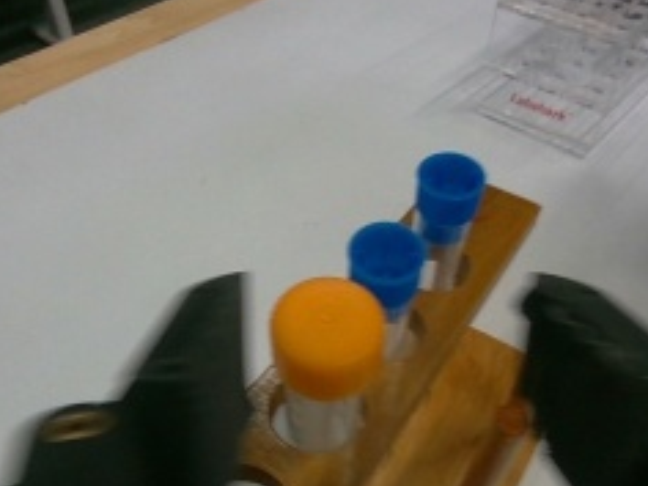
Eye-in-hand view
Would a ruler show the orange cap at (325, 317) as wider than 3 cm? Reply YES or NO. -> NO
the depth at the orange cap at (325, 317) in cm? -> Somewhere near 10.6 cm.
